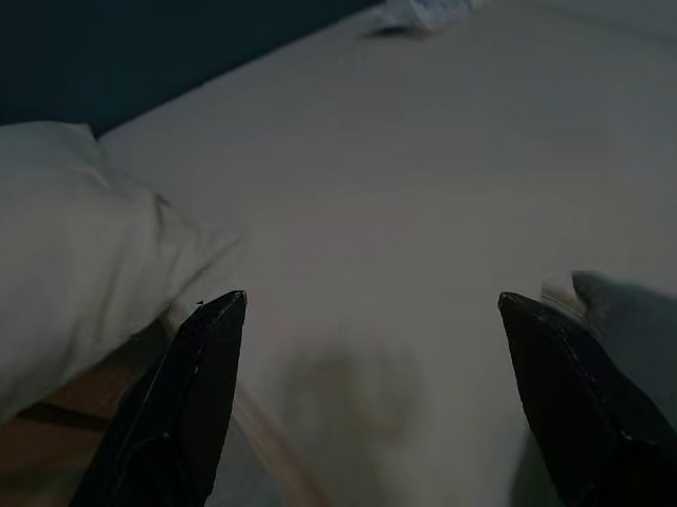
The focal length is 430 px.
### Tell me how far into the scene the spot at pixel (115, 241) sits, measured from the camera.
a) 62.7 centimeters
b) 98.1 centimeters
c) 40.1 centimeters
c)

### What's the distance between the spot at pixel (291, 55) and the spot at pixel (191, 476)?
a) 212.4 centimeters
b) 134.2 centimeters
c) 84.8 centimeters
c)

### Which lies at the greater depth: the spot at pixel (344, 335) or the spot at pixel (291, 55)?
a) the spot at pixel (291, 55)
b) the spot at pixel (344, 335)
a)

